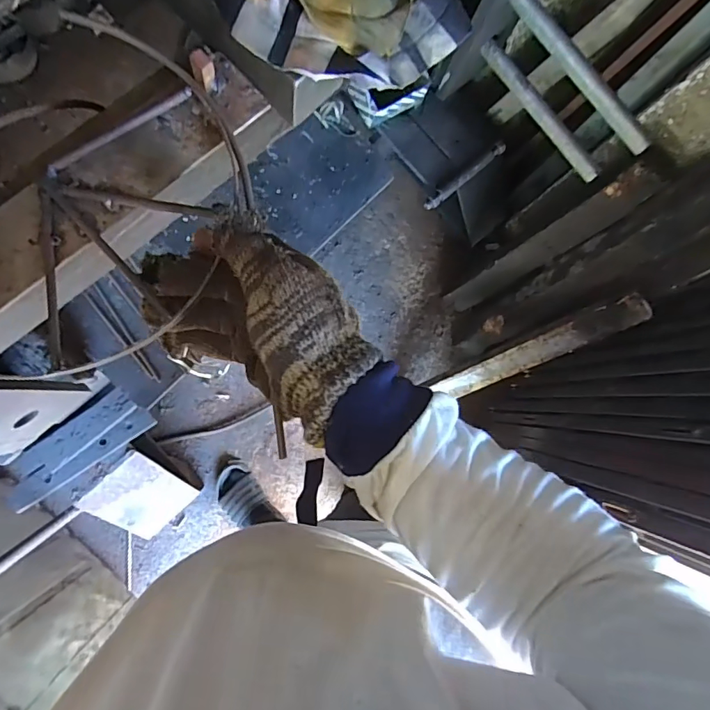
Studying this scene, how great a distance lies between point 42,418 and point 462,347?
38.01 inches

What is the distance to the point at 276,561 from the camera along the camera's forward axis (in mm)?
323

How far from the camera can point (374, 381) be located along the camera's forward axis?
0.918 feet

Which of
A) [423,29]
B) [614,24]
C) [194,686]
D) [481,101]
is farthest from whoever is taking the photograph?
[481,101]

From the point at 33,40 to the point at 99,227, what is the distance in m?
1.400

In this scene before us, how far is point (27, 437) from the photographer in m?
0.663

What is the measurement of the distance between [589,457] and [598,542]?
19.48 inches

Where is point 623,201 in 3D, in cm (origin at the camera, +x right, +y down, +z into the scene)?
(47.1, -26.9, 85.6)

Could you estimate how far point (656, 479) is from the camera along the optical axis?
0.599 meters

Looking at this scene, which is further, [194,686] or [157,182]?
[157,182]

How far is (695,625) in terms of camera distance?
0.217 metres

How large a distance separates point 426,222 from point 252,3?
1140 mm

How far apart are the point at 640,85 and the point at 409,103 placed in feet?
1.286

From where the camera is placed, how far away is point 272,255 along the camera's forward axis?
0.281 metres

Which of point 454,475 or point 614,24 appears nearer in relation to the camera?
point 454,475

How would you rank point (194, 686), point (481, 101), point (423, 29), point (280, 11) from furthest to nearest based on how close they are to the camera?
point (481, 101)
point (423, 29)
point (280, 11)
point (194, 686)

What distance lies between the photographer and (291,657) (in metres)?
0.257

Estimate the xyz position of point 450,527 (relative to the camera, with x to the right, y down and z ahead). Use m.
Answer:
(0.056, 0.102, 0.289)

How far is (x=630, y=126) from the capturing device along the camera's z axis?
0.633 metres

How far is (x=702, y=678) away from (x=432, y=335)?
3.933ft

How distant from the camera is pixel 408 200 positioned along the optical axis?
4.449 ft

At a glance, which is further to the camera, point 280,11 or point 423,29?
point 423,29

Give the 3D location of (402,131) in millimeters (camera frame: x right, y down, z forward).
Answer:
(95, -444, 971)
